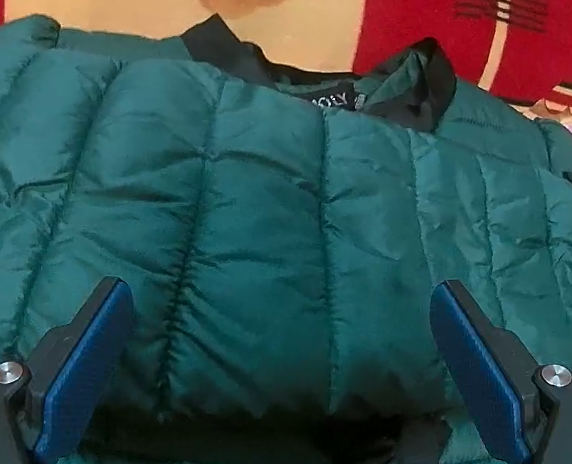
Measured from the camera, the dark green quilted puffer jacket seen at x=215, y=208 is 15.7 centimeters away.
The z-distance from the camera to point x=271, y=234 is 15.7 centimeters.
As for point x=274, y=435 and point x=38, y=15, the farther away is point x=38, y=15.
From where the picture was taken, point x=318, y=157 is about 18.8 centimeters away.
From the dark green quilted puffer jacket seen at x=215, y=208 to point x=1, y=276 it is 7.9 centimeters.
